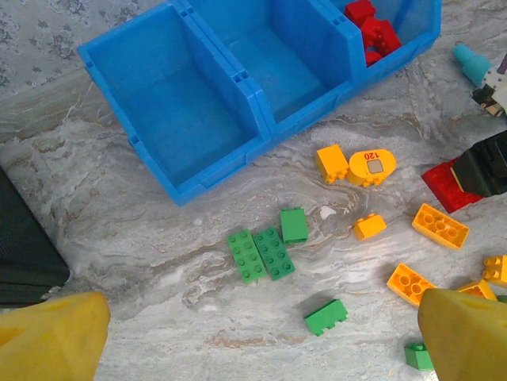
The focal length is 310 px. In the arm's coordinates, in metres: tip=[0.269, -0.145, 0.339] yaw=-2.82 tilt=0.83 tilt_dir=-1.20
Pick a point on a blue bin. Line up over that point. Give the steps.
Blue bin: pixel (255, 89)
Where the gripper would land: (274, 314)
Error right in the picture: about -0.017 m
Error up in the picture: about 0.249 m
Picture right, in the arm's axes = (cos(yaw), sin(yaw)) = (cos(-2.82), sin(-2.82)) = (-0.949, -0.316)
Picture up, in the arm's axes = (-sin(yaw), cos(yaw)) = (0.316, -0.949)
Move = error right * picture right + error up * picture up = -0.017 * (-0.949, -0.316) + 0.249 * (0.316, -0.949) = (0.095, -0.231) m
Goal = tip + move = (0.269, -0.145) + (0.095, -0.231) = (0.364, -0.376) m
Distance to move = sqrt(0.095^2 + (-0.231)^2) = 0.250 m
Lined up already (within 0.02 m)? 0.250 >= 0.02, so no
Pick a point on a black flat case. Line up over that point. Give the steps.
Black flat case: pixel (24, 247)
Where the gripper would land: (274, 314)
Error right in the picture: about -0.286 m
Error up in the picture: about 0.070 m
Picture right, in the arm's axes = (cos(yaw), sin(yaw)) = (cos(-2.82), sin(-2.82)) = (-0.949, -0.316)
Picture up, in the arm's axes = (-sin(yaw), cos(yaw)) = (0.316, -0.949)
Move = error right * picture right + error up * picture up = -0.286 * (-0.949, -0.316) + 0.070 * (0.316, -0.949) = (0.294, 0.024) m
Goal = tip + move = (0.269, -0.145) + (0.294, 0.024) = (0.563, -0.121) m
Distance to move = sqrt(0.294^2 + 0.024^2) = 0.295 m
Lined up already (within 0.02 m)? 0.295 >= 0.02, so no
